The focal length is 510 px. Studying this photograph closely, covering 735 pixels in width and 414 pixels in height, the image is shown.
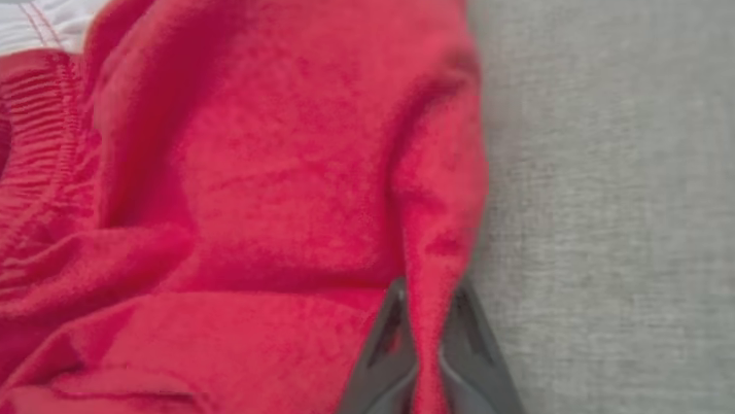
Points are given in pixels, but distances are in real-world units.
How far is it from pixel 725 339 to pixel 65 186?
15.6 centimetres

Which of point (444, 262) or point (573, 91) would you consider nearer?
point (444, 262)

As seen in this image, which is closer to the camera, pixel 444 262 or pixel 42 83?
pixel 444 262

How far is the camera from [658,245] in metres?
0.10

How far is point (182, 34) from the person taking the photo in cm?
11.9

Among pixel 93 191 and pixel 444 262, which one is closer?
pixel 444 262

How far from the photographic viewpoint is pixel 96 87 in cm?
14.1

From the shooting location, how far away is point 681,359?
85 mm

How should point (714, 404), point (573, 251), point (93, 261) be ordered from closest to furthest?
point (714, 404)
point (573, 251)
point (93, 261)

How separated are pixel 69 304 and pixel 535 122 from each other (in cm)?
12.3

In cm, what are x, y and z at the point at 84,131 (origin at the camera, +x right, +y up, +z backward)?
(-7.5, 2.0, -14.2)

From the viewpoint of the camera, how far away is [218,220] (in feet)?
0.38

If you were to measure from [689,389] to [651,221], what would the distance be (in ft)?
0.12

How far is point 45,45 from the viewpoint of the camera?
149 mm

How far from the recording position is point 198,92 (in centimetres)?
12.4

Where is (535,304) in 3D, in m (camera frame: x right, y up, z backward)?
(0.034, -0.020, -0.102)

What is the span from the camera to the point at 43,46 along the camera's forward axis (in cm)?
14.8

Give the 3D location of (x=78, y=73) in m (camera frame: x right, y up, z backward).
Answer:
(-0.079, 0.037, -0.148)

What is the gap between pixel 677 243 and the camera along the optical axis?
0.10 m

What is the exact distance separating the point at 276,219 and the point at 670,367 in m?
0.08

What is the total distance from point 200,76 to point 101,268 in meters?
0.05

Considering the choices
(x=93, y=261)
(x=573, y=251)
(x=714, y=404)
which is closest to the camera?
(x=714, y=404)

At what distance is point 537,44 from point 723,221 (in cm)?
8.0
